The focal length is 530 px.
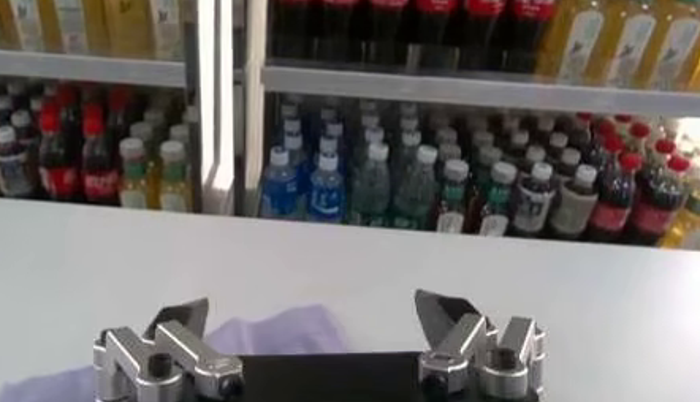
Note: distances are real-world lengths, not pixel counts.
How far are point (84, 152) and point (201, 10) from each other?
0.365 m

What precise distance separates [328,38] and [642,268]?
595 mm

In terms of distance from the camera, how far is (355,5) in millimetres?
779

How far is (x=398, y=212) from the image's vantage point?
0.930 metres

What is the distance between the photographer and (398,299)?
270 mm

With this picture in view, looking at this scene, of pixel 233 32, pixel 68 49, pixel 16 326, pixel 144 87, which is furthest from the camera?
pixel 144 87

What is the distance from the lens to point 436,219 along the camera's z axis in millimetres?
950

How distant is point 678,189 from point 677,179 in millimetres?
16

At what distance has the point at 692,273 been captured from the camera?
0.319 metres

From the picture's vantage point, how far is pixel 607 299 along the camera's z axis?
0.953ft

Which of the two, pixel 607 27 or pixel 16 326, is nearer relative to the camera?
pixel 16 326

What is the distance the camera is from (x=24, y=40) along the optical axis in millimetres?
767

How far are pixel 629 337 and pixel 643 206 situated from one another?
29.11 inches

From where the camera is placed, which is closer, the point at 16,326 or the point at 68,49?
the point at 16,326

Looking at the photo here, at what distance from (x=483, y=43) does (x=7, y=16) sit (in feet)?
2.408

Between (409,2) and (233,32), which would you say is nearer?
(233,32)

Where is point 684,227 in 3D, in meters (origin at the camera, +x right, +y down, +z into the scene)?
(0.571, 0.045, 0.951)

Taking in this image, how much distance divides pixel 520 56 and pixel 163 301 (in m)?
0.731

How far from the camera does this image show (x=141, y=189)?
0.876 meters

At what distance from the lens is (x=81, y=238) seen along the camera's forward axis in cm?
28.0

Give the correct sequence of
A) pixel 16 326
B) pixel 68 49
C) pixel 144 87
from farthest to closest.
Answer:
1. pixel 144 87
2. pixel 68 49
3. pixel 16 326

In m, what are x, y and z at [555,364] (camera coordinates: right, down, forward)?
(0.092, 0.074, 0.247)

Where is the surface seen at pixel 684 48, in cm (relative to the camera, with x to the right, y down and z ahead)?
(49.1, -22.6, 81.5)
